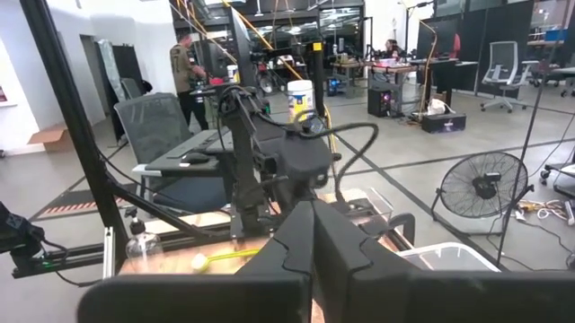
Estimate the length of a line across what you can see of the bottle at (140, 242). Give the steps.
True size ≈ 7.0 cm
Edge pixels: (128, 242), (160, 242)
Size in the image = 160 − 128 = 32 px
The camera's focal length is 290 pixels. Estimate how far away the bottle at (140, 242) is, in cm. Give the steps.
Distance from the camera = focal length × true size ÷ size in the image = 290 × 7.0 ÷ 32 = 63.4 cm
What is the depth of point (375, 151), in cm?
369.1
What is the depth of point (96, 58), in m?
5.142
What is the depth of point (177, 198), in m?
1.682
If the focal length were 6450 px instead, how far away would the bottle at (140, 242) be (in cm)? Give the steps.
Distance from the camera = focal length × true size ÷ size in the image = 6450 × 7.0 ÷ 32 = 1410.9 cm
